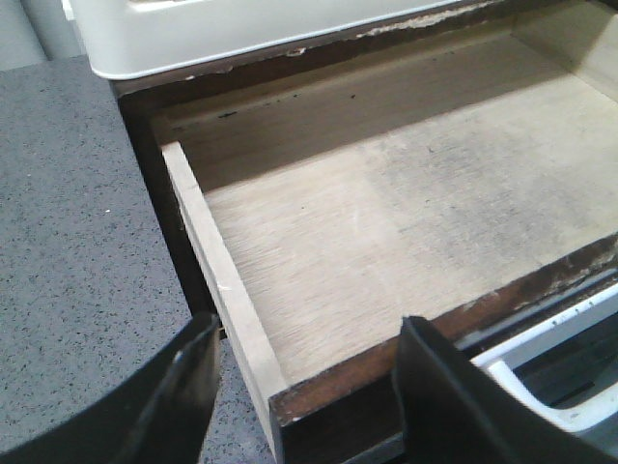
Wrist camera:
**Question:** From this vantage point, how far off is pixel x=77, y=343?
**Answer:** 13.9 in

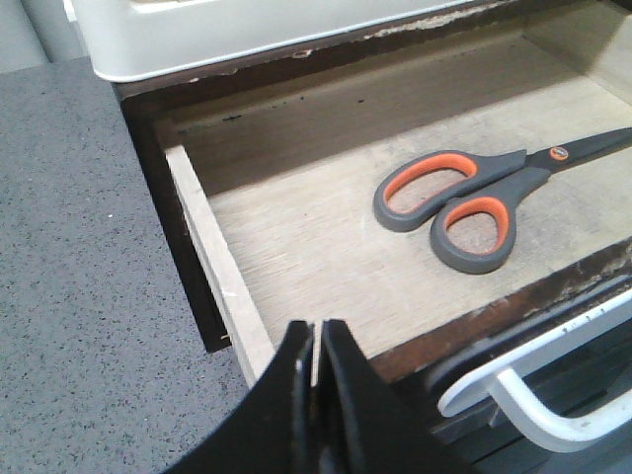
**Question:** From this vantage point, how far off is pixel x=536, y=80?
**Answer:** 14.4 in

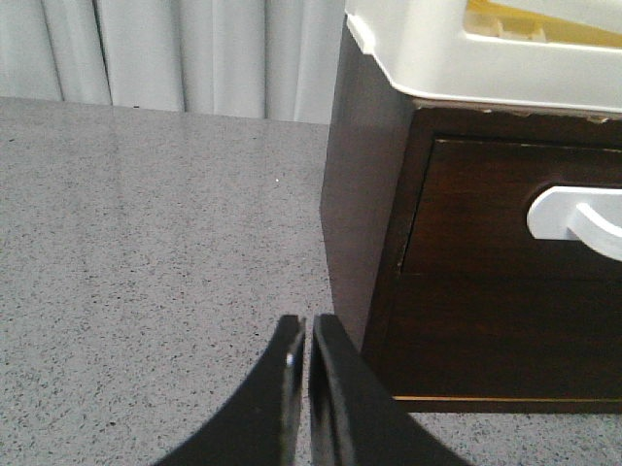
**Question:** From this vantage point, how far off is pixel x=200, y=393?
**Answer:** 12.5 in

